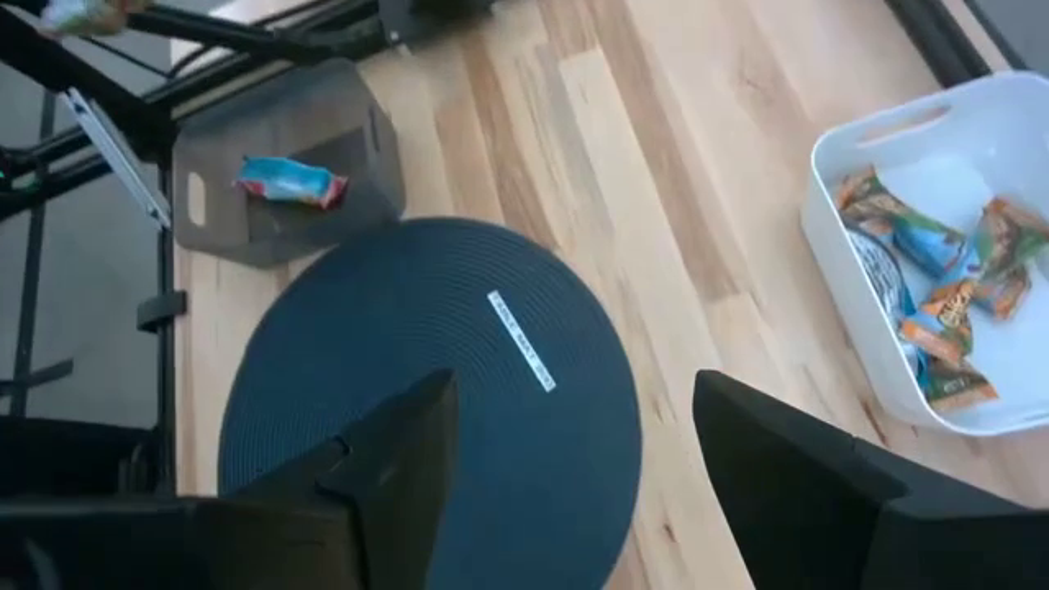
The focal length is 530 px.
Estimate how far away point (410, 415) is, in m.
0.081
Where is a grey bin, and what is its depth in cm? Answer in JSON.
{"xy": [307, 117], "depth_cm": 55.4}
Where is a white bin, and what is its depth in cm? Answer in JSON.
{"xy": [956, 146], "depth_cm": 36.6}
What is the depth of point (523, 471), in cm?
40.8
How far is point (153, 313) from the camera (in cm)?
54.7
